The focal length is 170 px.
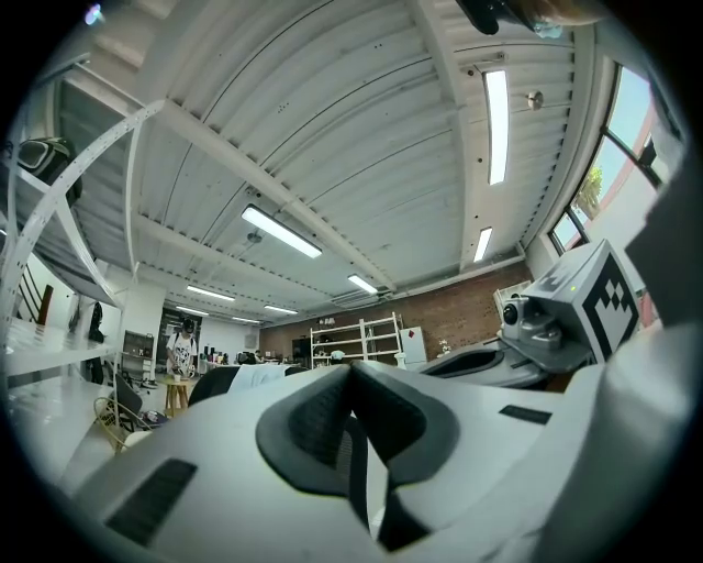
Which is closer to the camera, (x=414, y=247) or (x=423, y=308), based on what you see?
(x=414, y=247)

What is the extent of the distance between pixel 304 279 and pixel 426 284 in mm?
3331

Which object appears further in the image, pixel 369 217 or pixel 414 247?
pixel 414 247

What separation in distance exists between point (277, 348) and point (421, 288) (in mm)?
4971

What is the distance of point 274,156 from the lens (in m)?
1.369

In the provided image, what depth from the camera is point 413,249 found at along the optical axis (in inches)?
126.52

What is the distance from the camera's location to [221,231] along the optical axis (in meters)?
2.185

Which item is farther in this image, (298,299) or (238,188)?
(298,299)

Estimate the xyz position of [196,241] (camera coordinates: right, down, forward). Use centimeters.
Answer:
(-267.9, -64.3, 225.1)

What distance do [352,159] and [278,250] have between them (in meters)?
2.017

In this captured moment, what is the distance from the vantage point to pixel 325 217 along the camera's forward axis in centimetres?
225.8

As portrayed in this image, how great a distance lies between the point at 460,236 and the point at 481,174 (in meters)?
1.498

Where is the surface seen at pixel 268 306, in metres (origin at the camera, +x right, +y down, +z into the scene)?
(-2.512, 0.875, 4.816)

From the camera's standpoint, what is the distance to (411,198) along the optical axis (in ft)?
6.694

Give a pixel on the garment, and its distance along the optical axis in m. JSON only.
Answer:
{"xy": [265, 375], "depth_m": 0.366}

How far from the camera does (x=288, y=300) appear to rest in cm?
513.7

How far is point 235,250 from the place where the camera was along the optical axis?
267.0 centimetres

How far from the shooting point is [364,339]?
4457 millimetres
